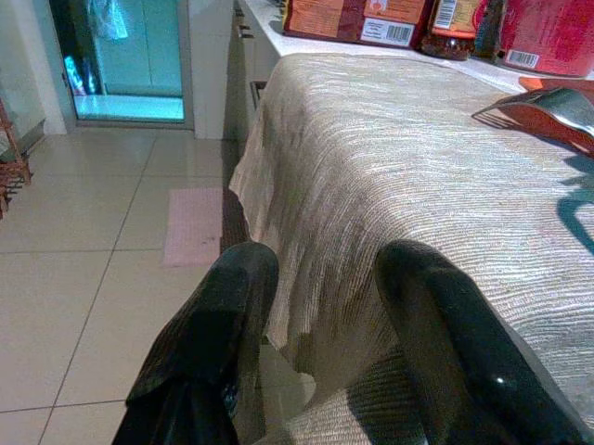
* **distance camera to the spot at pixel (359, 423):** 9cm
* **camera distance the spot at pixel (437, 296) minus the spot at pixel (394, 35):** -39cm
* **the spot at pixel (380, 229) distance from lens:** 13cm
